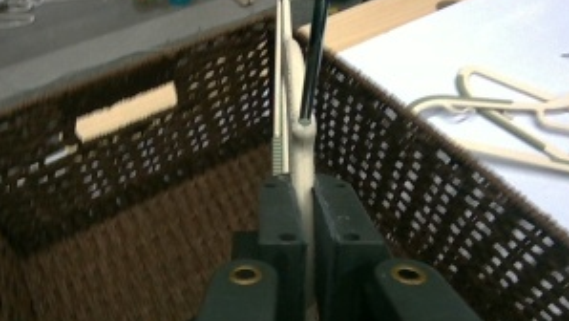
### Which is at a greater distance from the camera, the point at (2, 73) or the point at (527, 2)?
The point at (2, 73) is the farther one.

### Say which is nearer to the lens: the point at (428, 249) or the point at (527, 52).
The point at (428, 249) is closest.

### what is distance of the point at (65, 197) to the camera
Round it.
The camera is 12 in from the point at (65, 197).

### From the camera, how far is the point at (474, 213)? Round it.
About 9 in.

### What distance is the point at (6, 107) from the camera at? Round it.
About 10 in from the camera.

### What's the as-the-crow-flies distance from the point at (474, 213) to the point at (6, 107)? Round it.
My estimate is 11 in.

